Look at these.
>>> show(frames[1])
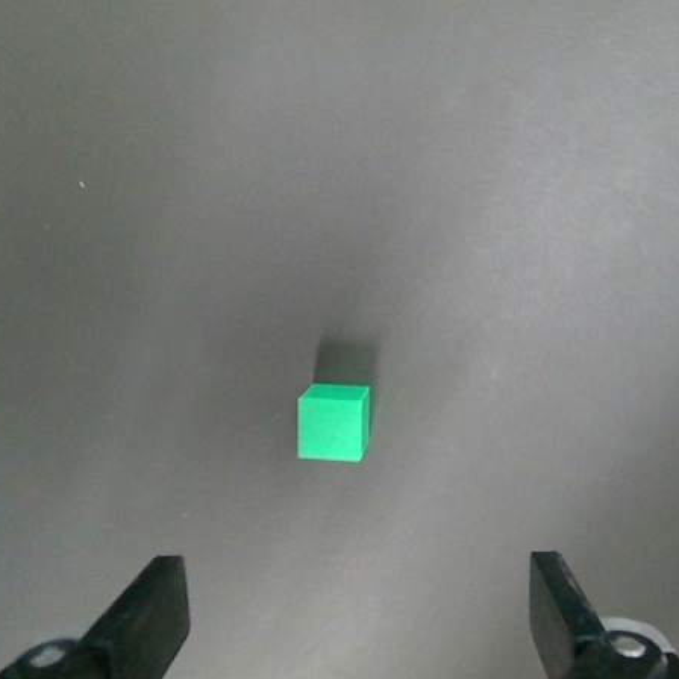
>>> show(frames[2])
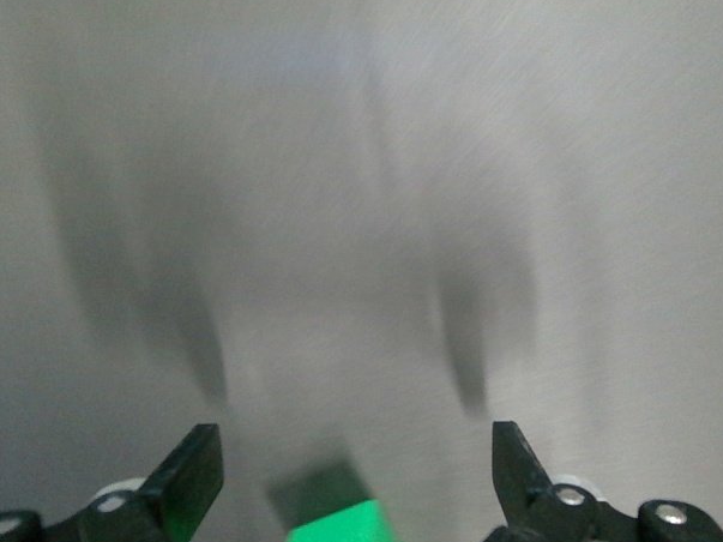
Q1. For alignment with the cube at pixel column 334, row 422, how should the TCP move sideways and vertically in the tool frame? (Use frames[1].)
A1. left 2.5cm; up 1.9cm

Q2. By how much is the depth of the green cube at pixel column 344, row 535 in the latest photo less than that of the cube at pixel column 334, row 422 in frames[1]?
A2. 16.0cm

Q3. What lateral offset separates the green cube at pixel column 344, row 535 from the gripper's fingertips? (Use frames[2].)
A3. left 0.5cm

